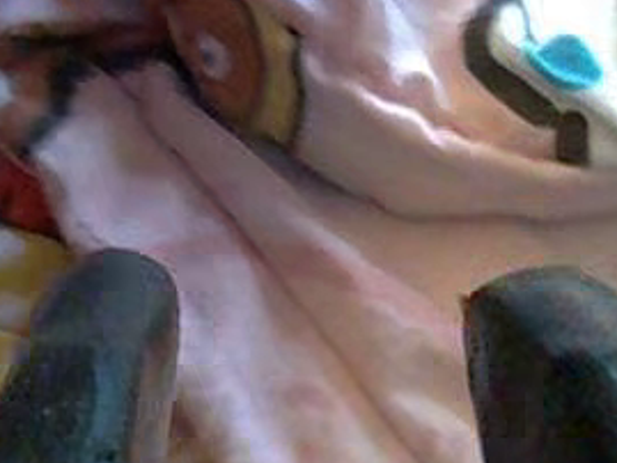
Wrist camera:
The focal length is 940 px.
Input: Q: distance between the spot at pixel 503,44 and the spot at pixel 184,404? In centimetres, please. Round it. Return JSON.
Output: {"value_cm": 14}
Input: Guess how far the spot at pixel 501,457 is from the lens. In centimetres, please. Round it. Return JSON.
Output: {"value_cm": 10}
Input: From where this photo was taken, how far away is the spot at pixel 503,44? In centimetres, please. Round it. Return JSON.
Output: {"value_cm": 27}
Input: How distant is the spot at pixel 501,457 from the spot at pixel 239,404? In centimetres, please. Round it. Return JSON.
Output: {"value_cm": 18}
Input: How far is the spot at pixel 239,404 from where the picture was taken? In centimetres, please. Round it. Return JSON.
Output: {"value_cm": 27}
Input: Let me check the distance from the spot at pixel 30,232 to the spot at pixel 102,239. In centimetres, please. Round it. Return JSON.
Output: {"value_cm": 3}
